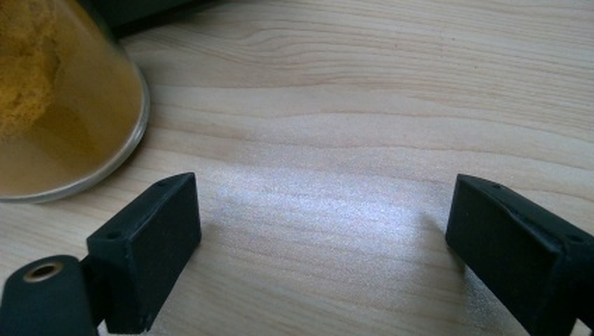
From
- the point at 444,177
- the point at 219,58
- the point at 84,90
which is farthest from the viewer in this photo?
the point at 219,58

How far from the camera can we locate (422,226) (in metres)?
0.080

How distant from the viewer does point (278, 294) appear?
0.232 ft

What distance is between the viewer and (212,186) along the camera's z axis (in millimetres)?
84

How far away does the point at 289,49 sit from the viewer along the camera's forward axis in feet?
0.364

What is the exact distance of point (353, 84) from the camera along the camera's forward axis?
10.3 cm

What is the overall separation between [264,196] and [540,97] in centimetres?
9.8

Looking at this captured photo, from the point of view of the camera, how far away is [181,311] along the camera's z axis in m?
0.069

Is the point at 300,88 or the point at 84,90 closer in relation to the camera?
the point at 84,90

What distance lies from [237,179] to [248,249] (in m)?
0.020

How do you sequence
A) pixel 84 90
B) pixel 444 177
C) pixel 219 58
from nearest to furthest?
pixel 84 90 → pixel 444 177 → pixel 219 58

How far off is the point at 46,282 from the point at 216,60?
86 millimetres

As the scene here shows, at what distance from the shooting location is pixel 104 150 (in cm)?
7.5

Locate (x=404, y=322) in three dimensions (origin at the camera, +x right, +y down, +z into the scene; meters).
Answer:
(0.025, 0.035, 0.068)

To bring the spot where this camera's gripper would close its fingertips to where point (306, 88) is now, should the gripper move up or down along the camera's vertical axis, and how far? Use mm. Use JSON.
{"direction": "up", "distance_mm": 35}

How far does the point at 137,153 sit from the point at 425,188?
0.083 metres

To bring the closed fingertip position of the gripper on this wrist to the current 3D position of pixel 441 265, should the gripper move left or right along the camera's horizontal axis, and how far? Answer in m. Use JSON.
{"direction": "right", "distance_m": 0.027}

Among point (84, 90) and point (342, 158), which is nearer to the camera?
point (84, 90)

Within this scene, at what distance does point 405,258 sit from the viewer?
75 millimetres

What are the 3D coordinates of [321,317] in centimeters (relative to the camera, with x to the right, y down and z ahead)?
(0.6, 3.4, 6.9)

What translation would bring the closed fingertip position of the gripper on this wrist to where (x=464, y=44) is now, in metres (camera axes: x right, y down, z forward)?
(0.055, -0.055, 0.002)

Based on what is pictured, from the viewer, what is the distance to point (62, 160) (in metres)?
0.068

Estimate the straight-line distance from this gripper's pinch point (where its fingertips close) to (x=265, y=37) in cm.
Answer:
6.1

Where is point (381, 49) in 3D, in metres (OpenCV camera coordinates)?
(0.032, -0.044, 0.112)

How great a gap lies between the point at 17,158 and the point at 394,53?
4.44 inches
